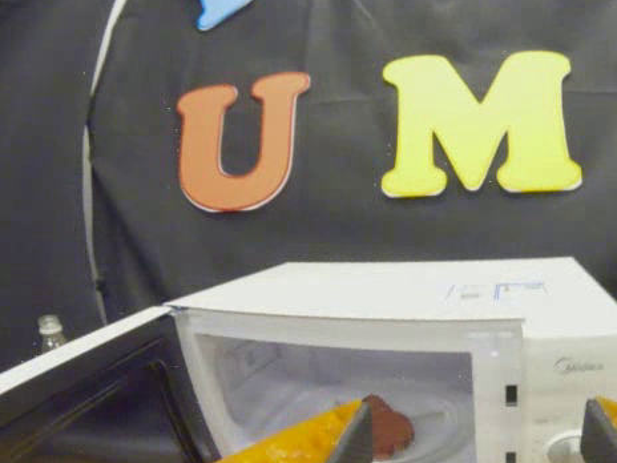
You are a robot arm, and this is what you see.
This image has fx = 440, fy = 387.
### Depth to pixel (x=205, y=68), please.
About 0.888 meters.

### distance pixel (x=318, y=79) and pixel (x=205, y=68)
approx 0.283 meters

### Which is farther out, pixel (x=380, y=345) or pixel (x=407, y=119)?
The farther one is pixel (x=407, y=119).

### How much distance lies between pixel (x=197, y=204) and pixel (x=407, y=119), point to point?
0.471 meters or so.

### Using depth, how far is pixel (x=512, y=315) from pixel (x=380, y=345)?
roughly 0.107 meters

